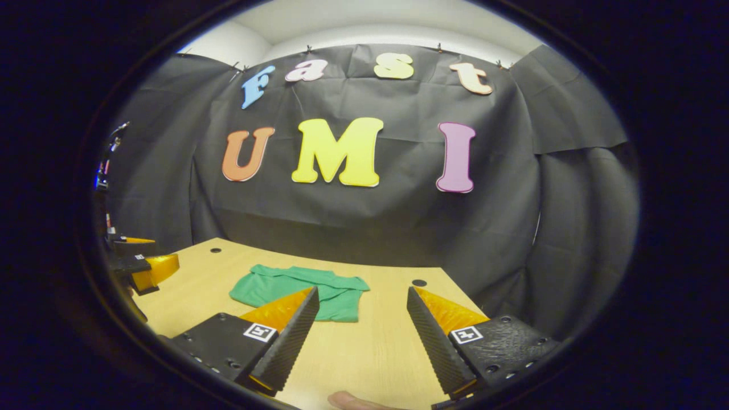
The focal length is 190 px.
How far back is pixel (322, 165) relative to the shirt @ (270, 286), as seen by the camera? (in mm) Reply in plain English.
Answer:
The front-to-back separation from the shirt @ (270, 286) back to pixel (322, 165) is 224 millimetres.
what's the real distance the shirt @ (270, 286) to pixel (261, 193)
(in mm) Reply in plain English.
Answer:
Between the shirt @ (270, 286) and pixel (261, 193), the distance is 440 millimetres.
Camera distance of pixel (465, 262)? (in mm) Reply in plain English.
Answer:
In this image, the depth of pixel (465, 262) is roughly 637 millimetres.
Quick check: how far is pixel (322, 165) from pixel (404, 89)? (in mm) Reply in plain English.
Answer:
A string stretched from pixel (322, 165) to pixel (404, 89) would measure 543 millimetres.
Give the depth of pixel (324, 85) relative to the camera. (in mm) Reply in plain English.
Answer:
The camera depth at pixel (324, 85) is 649 millimetres.
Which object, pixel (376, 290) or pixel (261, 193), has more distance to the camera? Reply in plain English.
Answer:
Measured from the camera, the farther of pixel (376, 290) and pixel (261, 193) is pixel (261, 193).
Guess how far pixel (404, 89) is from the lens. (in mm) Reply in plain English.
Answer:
Pixel (404, 89) lies at roughly 627 millimetres from the camera.
